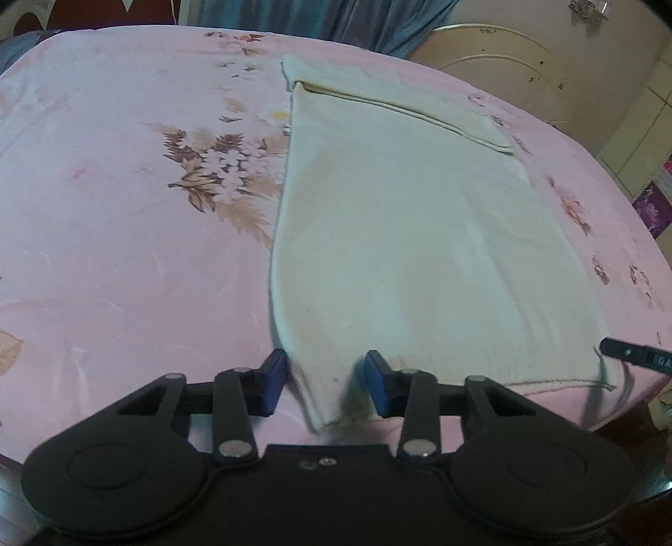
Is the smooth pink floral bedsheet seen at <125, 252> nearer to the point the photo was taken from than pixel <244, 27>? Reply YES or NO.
YES.
